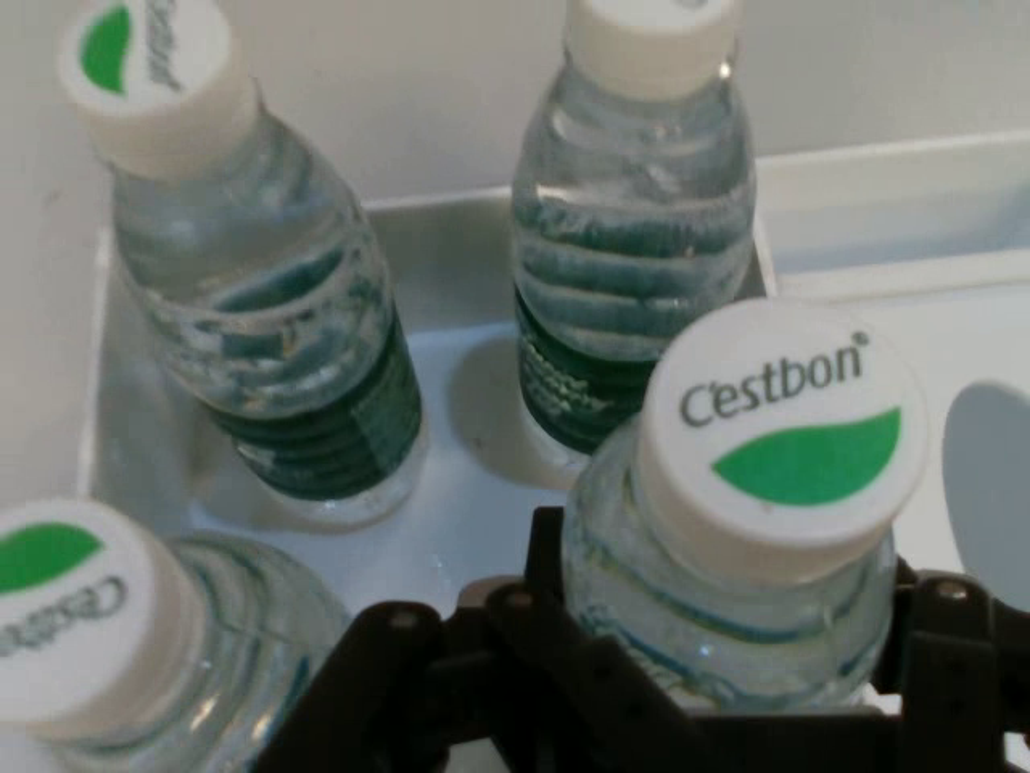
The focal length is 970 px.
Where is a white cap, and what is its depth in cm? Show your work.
Position in the image: (102, 611)
Opposite edges: (102, 735), (103, 506)
Span in pixels = √((103 - 102)² + (735 - 506)²) = 229 px
Real span ≈ 3.3 cm
Depth = focal length × real span / span in pixels = 970 × 3.3 / 229 = 14.0 cm
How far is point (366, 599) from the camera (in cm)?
32.5
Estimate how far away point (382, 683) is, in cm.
11.7
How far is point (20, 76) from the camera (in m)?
0.443
